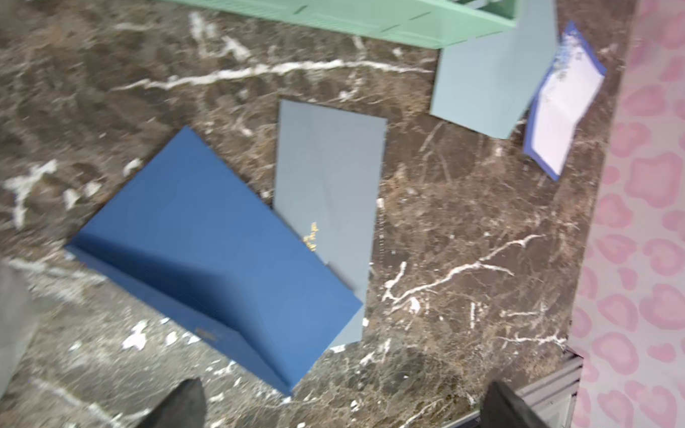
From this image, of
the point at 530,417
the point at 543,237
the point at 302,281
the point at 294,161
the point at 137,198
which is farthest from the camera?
the point at 543,237

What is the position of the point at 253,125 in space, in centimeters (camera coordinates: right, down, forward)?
(-7.1, -6.6, 26.8)

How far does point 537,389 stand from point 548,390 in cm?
4.1

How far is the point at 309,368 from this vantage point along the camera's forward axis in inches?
13.13

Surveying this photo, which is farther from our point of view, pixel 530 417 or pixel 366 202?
pixel 366 202

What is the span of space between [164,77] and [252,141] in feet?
0.237

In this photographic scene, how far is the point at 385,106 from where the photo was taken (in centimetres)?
32.7

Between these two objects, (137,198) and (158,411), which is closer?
(158,411)

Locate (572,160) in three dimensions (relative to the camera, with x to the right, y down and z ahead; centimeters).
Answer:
(35.9, -7.9, 52.4)

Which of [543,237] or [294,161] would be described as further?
[543,237]

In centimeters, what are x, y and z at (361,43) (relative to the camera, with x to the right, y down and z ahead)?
(1.7, -14.3, 30.0)

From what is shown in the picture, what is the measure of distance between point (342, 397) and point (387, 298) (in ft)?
0.367

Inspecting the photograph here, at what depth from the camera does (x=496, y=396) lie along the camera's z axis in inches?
3.48

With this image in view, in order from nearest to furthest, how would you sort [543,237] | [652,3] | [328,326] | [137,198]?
[137,198], [328,326], [543,237], [652,3]

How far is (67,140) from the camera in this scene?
8.32 inches

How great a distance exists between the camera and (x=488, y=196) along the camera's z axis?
17.12 inches

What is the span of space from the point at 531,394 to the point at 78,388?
2.163 ft

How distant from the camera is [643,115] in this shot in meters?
0.606

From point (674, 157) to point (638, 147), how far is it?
0.052 metres

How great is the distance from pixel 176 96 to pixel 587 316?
813 millimetres

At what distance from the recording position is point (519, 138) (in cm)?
44.6

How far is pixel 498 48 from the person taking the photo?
1.260 ft

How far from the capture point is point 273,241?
290 mm
